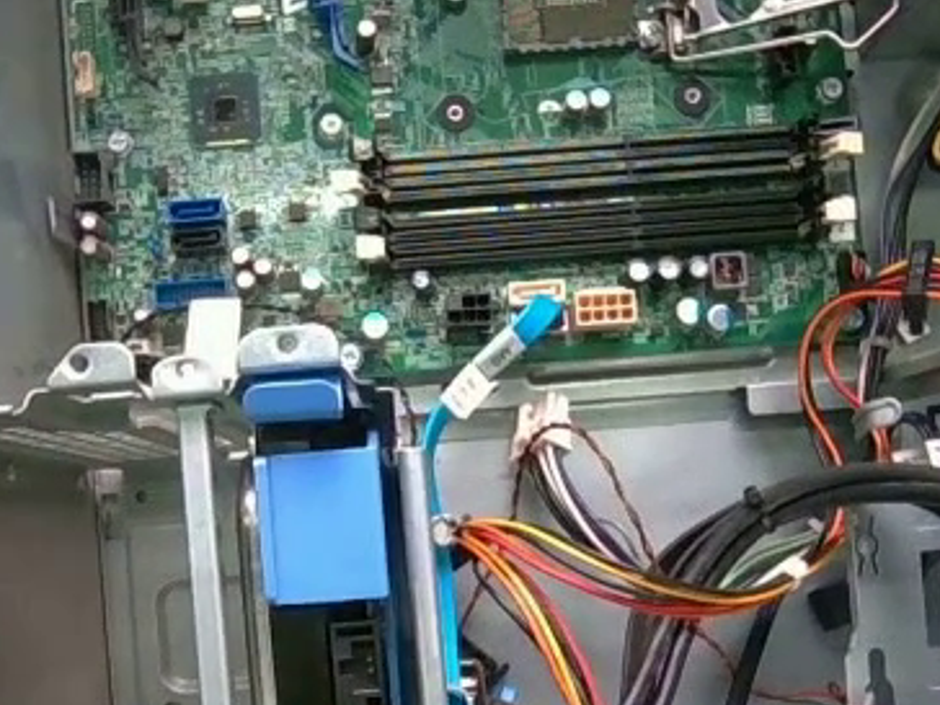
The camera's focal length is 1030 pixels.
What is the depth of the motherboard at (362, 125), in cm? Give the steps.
Physical size ≈ 23.7 cm
Edges: (73, 125), (843, 125)
Size in the image = 843 - 73 = 770 px
Distance from the camera = focal length × physical size / size in the image = 1030 × 23.7 / 770 = 31.7 cm
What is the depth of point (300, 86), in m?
0.32
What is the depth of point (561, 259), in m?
0.32
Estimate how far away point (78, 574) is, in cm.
30.3
